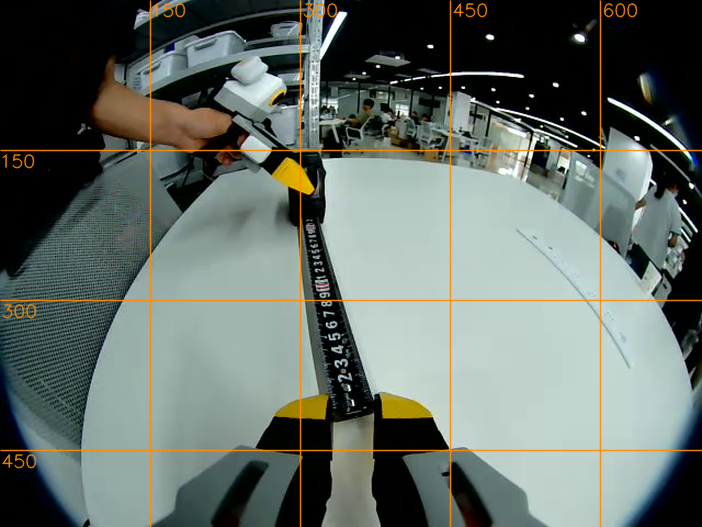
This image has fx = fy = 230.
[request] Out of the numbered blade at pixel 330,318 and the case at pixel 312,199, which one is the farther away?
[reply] the case
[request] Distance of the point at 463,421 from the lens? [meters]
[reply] ~0.116 meters
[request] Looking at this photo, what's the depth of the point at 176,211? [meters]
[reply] ~0.329 meters
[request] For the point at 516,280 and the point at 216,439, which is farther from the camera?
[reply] the point at 516,280
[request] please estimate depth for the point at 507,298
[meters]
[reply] ~0.199 meters
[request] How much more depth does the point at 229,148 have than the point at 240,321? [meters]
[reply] ~0.051 meters
